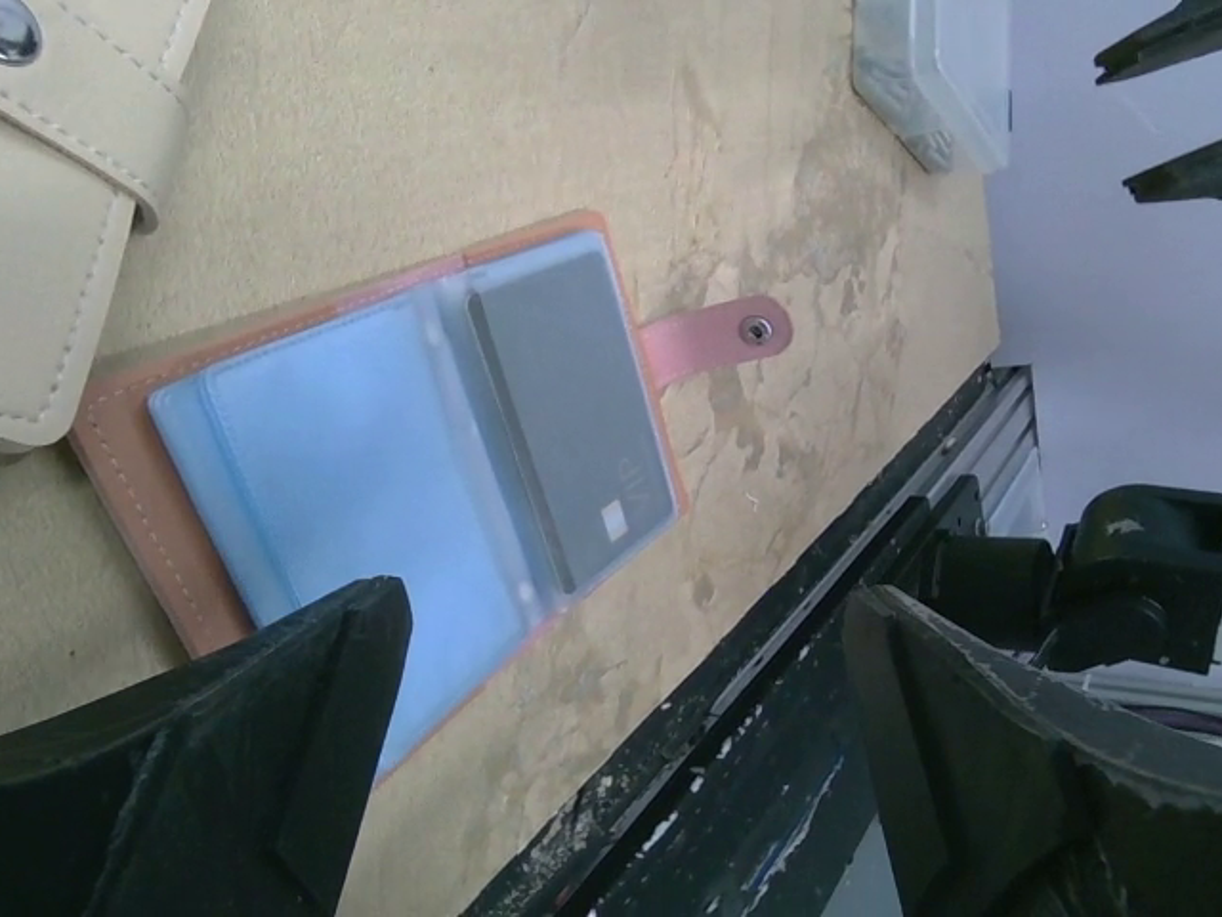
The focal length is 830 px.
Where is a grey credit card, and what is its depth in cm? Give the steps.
Location: (550, 325)
Edges: (534, 274), (624, 554)
Span in pixels = √((624 − 534)² + (554 − 274)²) = 294 px
Physical span ≈ 8.5 cm
Distance = focal length × physical span ÷ span in pixels = 830 × 8.5 ÷ 294 = 24.0 cm
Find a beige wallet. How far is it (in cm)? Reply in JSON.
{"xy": [16, 119], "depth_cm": 11.1}
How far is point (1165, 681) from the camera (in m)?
0.604
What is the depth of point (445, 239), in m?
0.211
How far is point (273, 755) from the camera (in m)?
0.098
